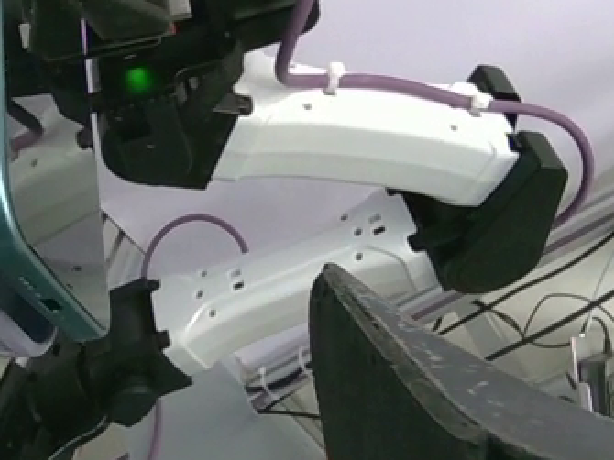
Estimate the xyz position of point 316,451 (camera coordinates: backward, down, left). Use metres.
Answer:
(-1.029, 0.278, -0.007)

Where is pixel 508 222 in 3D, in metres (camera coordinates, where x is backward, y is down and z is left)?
(-0.507, -0.005, -0.119)

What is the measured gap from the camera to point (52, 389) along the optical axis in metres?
0.598

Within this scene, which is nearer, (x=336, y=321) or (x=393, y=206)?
(x=336, y=321)

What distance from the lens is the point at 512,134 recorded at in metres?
0.491

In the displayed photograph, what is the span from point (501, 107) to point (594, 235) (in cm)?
40.3

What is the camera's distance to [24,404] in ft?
1.969

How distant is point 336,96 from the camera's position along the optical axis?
436 mm

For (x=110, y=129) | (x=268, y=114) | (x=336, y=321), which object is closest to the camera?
(x=336, y=321)

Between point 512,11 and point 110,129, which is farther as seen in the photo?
point 512,11

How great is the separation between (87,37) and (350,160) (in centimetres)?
22.0

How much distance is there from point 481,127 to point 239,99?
157mm

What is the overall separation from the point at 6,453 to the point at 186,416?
0.894ft

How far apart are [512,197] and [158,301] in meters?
0.249

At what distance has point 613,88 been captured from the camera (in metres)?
0.850

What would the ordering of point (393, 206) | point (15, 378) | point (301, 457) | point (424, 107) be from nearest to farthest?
point (424, 107) → point (393, 206) → point (15, 378) → point (301, 457)

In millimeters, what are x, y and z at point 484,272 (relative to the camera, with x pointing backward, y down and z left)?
(-541, 26, -112)

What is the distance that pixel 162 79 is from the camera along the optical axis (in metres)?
0.361

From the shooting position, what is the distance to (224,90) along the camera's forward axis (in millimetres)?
383

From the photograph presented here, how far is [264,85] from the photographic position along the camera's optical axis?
0.417 meters

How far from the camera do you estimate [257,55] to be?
42.8 centimetres

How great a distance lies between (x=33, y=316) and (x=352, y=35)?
0.677 metres

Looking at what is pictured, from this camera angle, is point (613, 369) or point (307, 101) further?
point (613, 369)
